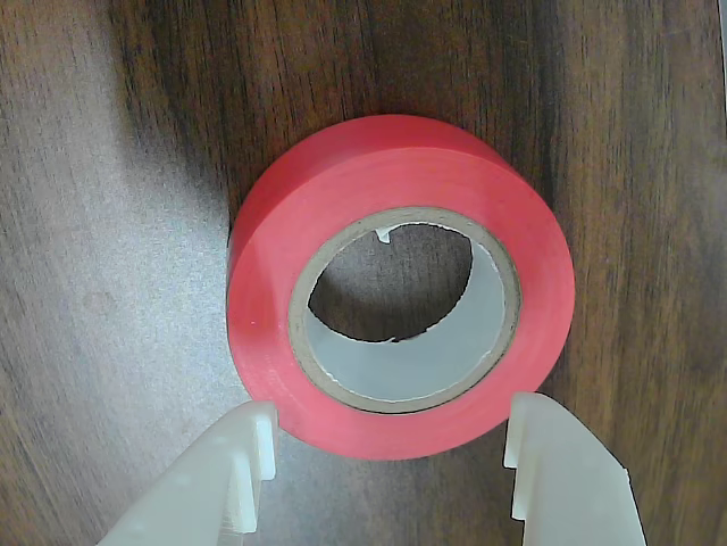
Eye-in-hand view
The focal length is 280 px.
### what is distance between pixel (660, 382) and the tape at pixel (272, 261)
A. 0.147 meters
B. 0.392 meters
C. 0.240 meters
C

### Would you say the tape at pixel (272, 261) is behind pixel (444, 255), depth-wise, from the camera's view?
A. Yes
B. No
B

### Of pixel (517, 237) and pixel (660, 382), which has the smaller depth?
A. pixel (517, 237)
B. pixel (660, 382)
A

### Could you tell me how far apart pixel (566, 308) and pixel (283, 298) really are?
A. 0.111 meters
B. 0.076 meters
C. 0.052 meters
A

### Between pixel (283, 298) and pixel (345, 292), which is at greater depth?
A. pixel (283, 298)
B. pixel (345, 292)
B

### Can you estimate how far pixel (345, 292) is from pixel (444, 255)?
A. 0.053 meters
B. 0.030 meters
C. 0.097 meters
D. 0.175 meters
A

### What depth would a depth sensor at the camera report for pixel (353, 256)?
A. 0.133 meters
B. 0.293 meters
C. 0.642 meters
A

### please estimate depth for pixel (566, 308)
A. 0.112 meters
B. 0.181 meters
A

